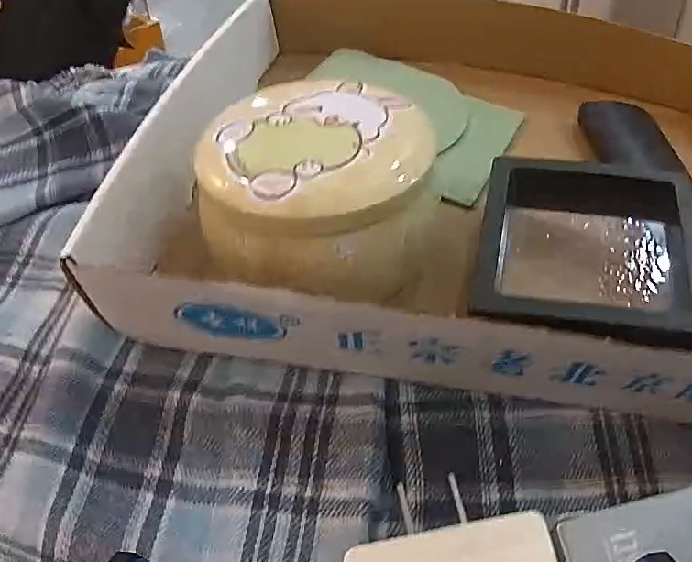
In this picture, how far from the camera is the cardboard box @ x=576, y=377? 133 mm
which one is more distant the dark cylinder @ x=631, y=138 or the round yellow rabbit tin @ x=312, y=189 the dark cylinder
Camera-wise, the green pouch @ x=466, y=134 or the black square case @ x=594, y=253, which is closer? the black square case
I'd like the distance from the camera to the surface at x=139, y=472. 143 mm
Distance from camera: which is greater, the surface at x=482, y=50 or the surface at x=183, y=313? the surface at x=482, y=50
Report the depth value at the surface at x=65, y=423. 154 mm
